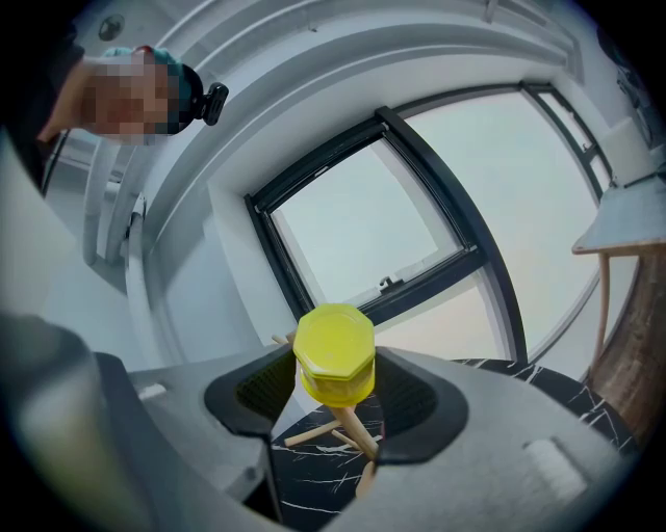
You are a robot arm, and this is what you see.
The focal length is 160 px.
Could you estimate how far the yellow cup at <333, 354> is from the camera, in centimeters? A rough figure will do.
around 9 centimeters
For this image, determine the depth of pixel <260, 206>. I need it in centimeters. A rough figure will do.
around 80 centimeters
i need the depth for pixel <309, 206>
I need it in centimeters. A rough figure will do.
around 82 centimeters
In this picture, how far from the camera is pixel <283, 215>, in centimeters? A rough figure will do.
around 87 centimeters
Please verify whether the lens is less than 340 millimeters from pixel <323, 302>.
nope
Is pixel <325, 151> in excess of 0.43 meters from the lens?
yep
